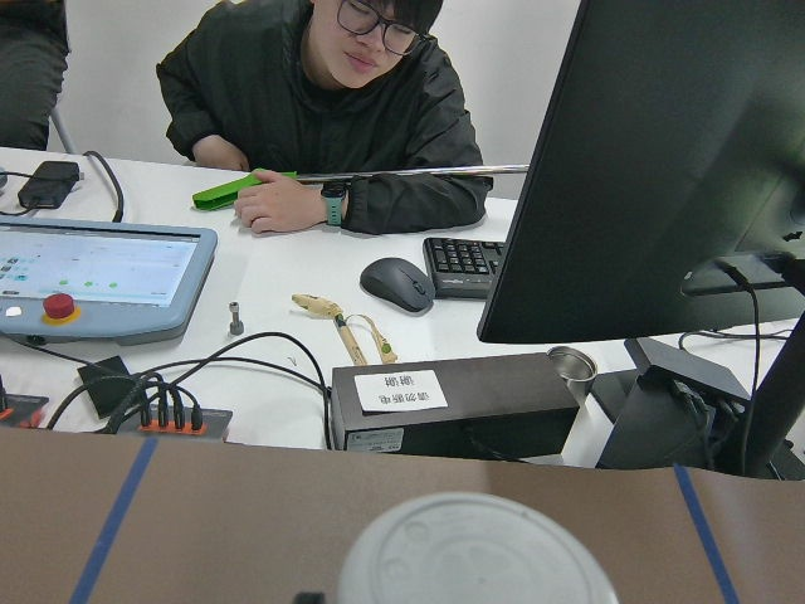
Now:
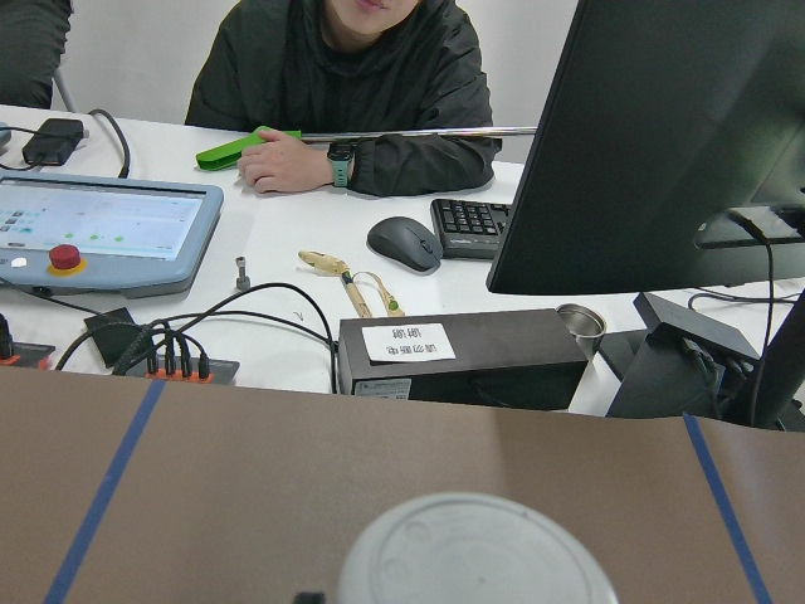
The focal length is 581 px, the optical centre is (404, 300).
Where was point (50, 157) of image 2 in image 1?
[46, 201]
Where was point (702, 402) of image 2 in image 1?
[693, 446]
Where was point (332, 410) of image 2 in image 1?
[324, 467]
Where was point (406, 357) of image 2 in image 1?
[399, 407]
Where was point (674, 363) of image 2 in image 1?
[665, 405]
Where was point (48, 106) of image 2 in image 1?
[44, 147]
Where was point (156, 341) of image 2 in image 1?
[150, 394]
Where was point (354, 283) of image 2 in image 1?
[347, 326]
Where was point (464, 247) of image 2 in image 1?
[457, 287]
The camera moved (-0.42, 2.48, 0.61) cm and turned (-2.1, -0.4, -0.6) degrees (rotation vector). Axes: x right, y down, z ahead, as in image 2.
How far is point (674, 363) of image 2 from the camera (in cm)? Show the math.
Same point in image 1: (665, 405)
Lens distortion: small
Without the rotation = (665, 405) rotated by (2.1, 0.4, 0.6) degrees = (667, 386)
Shift in y = 386 - 363 = 23 px
Pixels from centre = 386 - 300 = 86 px
Depth = (focal length * move down - pixels from centre * move ahead) / shift = (581 * 2.48 - 86 * 0.61) / 23 = (1440.88 - 52.46) / 23 = 1388.42 / 23 = 60.4 cm
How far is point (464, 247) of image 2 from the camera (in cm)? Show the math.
Same point in image 1: (457, 287)
Lens distortion: small
Without the rotation = (457, 287) rotated by (2.1, 0.4, 0.6) degrees = (461, 266)
Shift in y = 266 - 247 = 19 px
Pixels from centre = 266 - 300 = -34 px
Depth = (focal length * move down - pixels from centre * move ahead) / shift = (581 * 2.48 - (-34) * 0.61) / 19 = (1440.88 - (-20.74)) / 19 = 1461.62 / 19 = 76.9 cm
